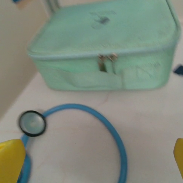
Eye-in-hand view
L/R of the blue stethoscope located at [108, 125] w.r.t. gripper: Right.
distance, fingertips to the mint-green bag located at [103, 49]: 155 millimeters.
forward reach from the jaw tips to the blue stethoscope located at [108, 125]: 113 millimeters.
